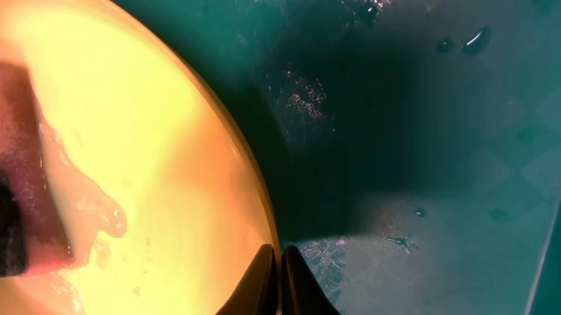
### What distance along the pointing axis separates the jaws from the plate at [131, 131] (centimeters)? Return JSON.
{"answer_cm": 2.9}

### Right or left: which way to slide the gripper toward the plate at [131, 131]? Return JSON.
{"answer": "left"}

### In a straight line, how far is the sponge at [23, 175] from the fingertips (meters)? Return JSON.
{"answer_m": 0.120}

